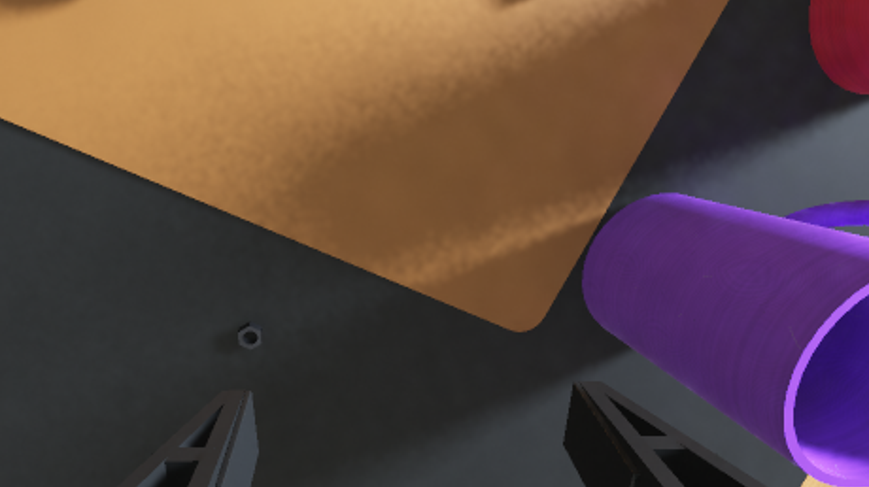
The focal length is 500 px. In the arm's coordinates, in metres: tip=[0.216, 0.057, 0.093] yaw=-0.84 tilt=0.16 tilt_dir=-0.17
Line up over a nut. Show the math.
Nut: at (250, 342)
Spot straight below the gripper: (349, 254)
Gap right in the image ≈ -0.043 m
Gap up in the image ≈ -0.036 m
Image right, in the arm's axes = (cos(yaw), sin(yaw)) = (cos(-0.84), sin(-0.84)) = (0.667, -0.745)
Image up, in the arm's axes = (-sin(yaw), cos(yaw)) = (0.745, 0.667)
Move = gap right × image right + gap up × image up = -0.043 × (0.667, -0.745) + (-0.036) × (0.745, 0.667) = (-0.056, 0.008) m
Goal = tip + move = (0.216, 0.057) + (-0.056, 0.008) = (0.160, 0.065) m
Length of the move = √((-0.056)² + 0.008²) = 0.057 m
Lined up already (within 0.02 m)? 0.057 ≥ 0.02, so no
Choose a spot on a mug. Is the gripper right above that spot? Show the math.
Mug: at (771, 310)
Spot straight below the gripper: (349, 254)
Gap right in the image ≈ 0.113 m
Gap up in the image ≈ 0.001 m
Image right, in the arm's axes = (cos(yaw), sin(yaw)) = (cos(-0.84), sin(-0.84)) = (0.667, -0.745)
Image up, in the arm's axes = (-sin(yaw), cos(yaw)) = (0.745, 0.667)
Move = gap right × image right + gap up × image up = 0.113 × (0.667, -0.745) + 0.001 × (0.745, 0.667) = (0.076, -0.084) m
Goal = tip + move = (0.216, 0.057) + (0.076, -0.084) = (0.292, -0.027) m
Length of the move = √(0.076² + (-0.084)²) = 0.113 m
Lined up (within 0.02 m)? 0.113 ≥ 0.02, so no
